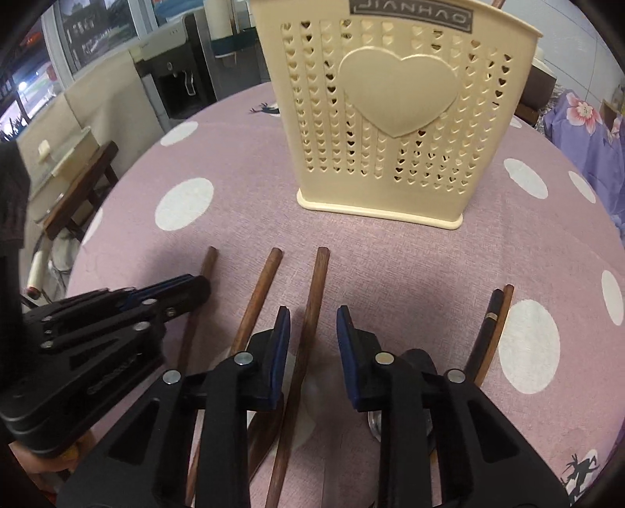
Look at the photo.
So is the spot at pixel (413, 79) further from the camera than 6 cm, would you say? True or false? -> True.
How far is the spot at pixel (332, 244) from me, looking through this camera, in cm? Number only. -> 16
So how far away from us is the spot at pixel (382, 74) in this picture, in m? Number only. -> 0.08
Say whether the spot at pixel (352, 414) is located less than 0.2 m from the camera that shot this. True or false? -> True.
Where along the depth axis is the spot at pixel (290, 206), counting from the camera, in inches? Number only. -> 7
